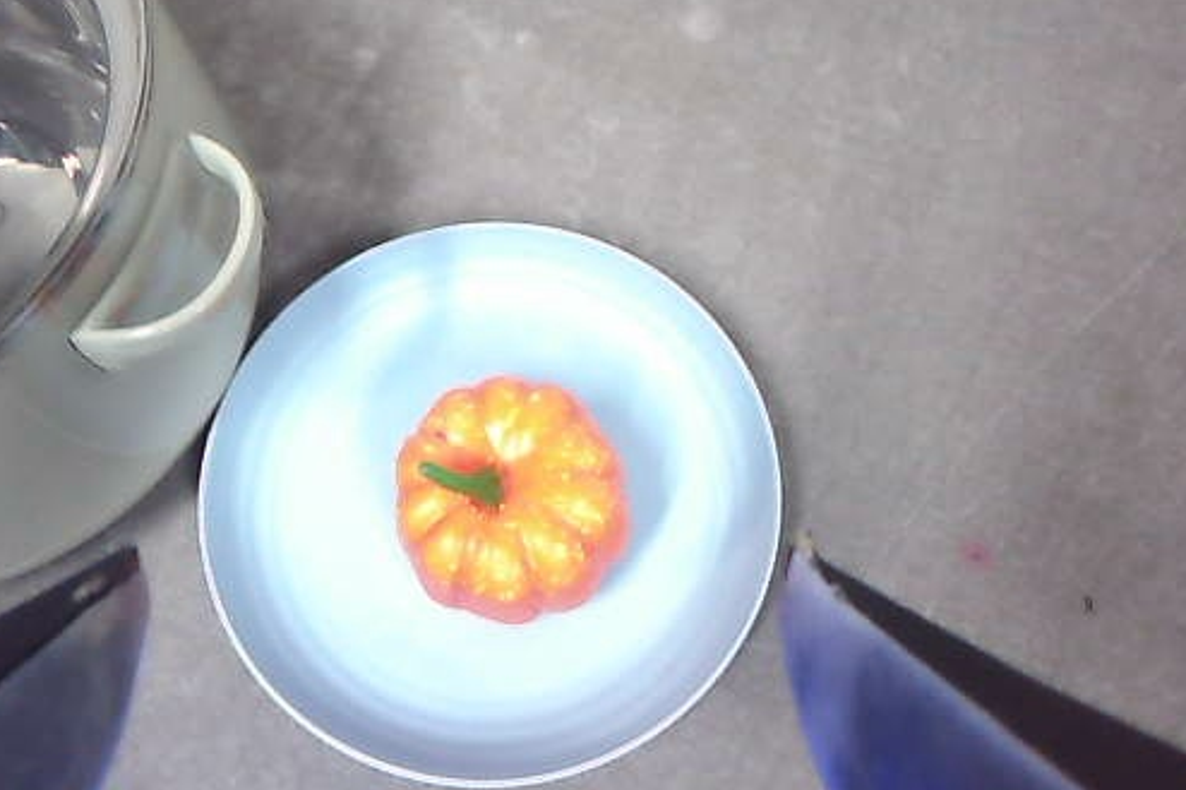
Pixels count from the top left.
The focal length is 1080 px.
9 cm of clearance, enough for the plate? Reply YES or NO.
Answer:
NO
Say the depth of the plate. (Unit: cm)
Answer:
36.9
